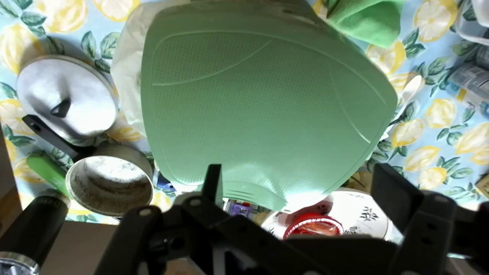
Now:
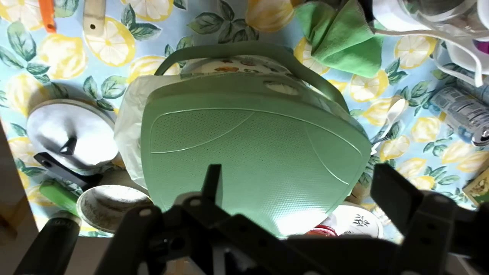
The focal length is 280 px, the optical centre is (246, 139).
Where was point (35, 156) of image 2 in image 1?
[24, 118]
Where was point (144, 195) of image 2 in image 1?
[140, 173]
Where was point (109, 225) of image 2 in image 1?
[100, 206]
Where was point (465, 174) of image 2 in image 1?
[479, 167]
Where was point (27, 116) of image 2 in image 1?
[18, 74]
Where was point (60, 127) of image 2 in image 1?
[53, 87]
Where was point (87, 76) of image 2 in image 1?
[86, 30]
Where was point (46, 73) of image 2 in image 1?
[42, 25]
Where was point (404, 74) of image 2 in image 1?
[422, 47]
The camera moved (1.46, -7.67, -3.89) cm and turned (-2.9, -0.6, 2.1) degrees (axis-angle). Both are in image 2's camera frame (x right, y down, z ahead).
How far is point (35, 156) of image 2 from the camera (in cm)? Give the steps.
In image 1: (24, 118)
Lens distortion: small
Without the rotation = (24, 118) rotated by (2.9, 0.6, -2.1) degrees = (27, 112)
Shift in y = 112 - 156 = -44 px
Pixels from centre = 112 - 139 = -27 px
Depth = (focal length · move down - pixels from centre · move ahead) / shift = (280 · (-7.67) - (-27) · (-3.89)) / (-44) = (-2147.6 - 105.03) / (-44) = -2252.63 / (-44) = 51.2 cm
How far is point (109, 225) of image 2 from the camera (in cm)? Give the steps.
In image 1: (100, 206)
Lens distortion: small
Without the rotation = (100, 206) rotated by (2.9, 0.6, -2.1) degrees = (108, 196)
Shift in y = 196 - 225 = -29 px
Pixels from centre = 196 - 139 = 57 px
Depth = (focal length · move down - pixels from centre · move ahead) / shift = (280 · (-7.67) - 57 · (-3.89)) / (-29) = (-2147.6 - (-221.73)) / (-29) = -1925.87 / (-29) = 66.4 cm
